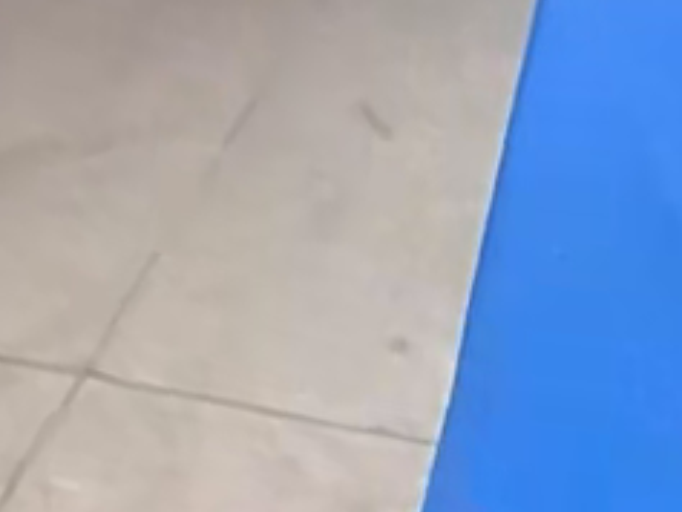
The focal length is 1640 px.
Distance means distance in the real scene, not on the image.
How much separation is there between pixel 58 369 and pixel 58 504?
0.223m

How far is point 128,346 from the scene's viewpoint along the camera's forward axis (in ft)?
6.441

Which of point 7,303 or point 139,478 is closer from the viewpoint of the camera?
point 139,478

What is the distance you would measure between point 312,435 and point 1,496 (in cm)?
36.2

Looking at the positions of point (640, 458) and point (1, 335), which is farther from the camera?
point (1, 335)

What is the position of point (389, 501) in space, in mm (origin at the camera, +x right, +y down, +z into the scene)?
(54, 271, 1832)

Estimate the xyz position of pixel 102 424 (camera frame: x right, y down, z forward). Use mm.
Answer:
(-264, 186, 1835)

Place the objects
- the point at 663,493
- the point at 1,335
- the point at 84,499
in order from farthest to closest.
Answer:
the point at 1,335, the point at 84,499, the point at 663,493

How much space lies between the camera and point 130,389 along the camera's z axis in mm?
1882

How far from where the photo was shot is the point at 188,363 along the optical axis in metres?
1.945

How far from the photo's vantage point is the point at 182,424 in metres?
1.862

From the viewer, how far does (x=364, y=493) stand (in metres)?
1.843

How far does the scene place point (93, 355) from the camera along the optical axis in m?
1.948

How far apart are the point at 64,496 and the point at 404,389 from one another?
16.55 inches

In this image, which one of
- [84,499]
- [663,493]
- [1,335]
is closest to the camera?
[663,493]

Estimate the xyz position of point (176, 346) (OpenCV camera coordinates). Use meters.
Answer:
(-0.196, 0.108, 1.975)

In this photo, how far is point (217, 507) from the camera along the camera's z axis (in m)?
1.779

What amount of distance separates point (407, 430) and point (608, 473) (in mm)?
1017

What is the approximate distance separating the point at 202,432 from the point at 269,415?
9.0 centimetres

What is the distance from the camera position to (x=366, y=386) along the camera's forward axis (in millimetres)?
1944

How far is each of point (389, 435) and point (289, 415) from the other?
12.1cm

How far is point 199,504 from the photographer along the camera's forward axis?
1.775 meters
